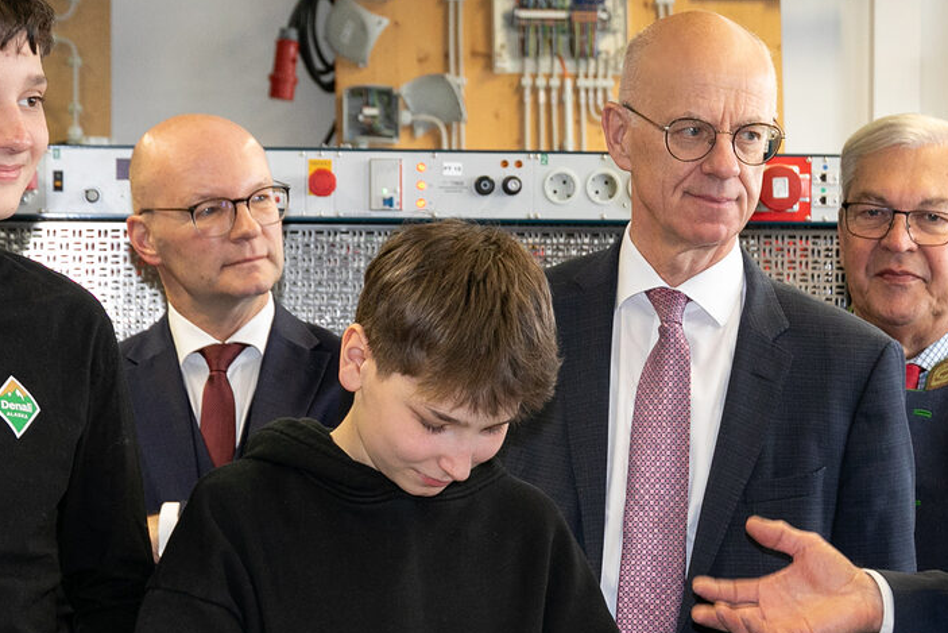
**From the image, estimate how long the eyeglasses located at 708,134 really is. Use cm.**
17 centimetres

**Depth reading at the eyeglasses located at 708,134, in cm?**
264 centimetres

